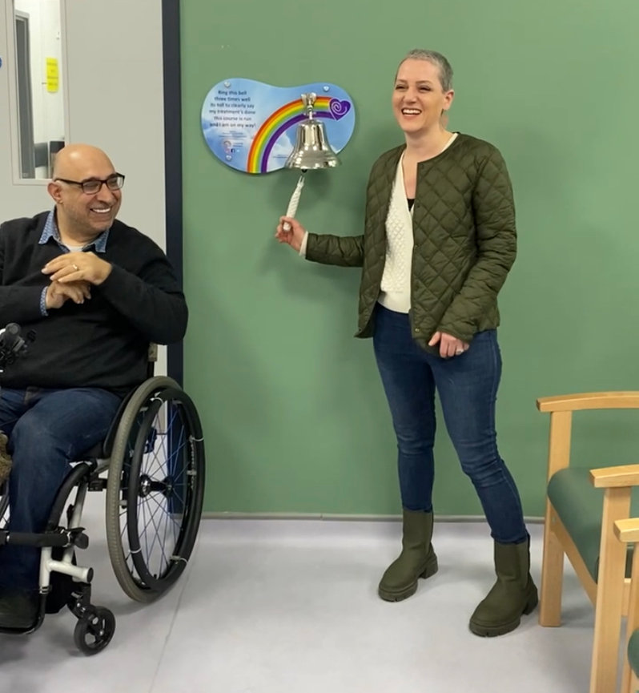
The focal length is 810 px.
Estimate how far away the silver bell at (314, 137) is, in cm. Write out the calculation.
Edge pixels: (314, 93), (295, 170)
Real size: about 20.6 cm
Size in pixels = sqrt((314 - 295)^2 + (170 - 93)^2) = 79 px
Distance from the camera = focal length * real size / size in pixels = 810 * 20.6 / 79 = 211.2 cm
